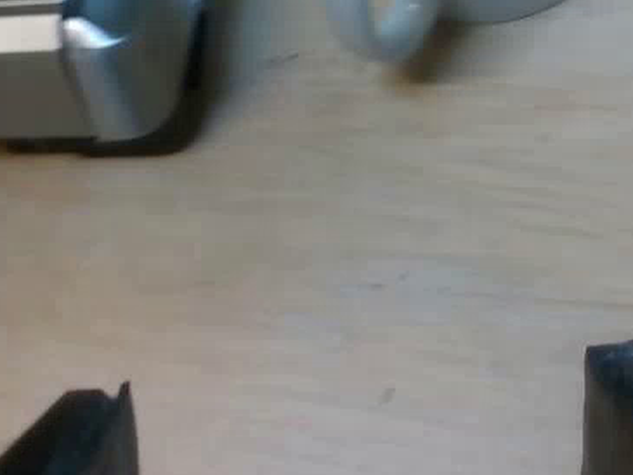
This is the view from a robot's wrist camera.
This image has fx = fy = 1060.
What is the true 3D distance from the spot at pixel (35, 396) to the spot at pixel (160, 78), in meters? 0.104 m
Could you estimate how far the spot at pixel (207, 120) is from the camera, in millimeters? 356 mm
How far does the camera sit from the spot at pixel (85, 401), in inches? 4.3 in
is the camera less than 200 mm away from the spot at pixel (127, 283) No
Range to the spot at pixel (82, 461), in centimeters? 9.9 cm
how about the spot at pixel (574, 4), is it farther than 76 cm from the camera No
